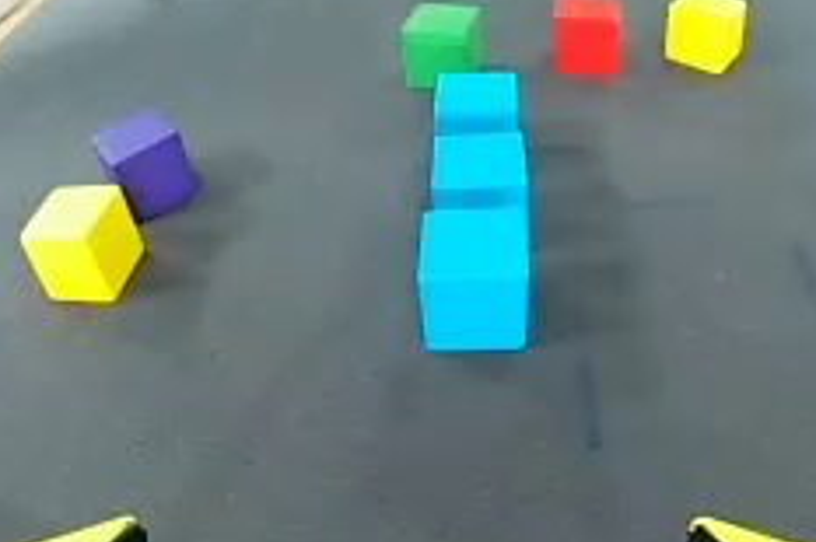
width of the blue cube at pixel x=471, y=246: 1.2 inches
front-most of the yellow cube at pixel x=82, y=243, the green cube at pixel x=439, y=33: the yellow cube
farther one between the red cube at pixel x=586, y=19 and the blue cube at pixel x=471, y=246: the red cube
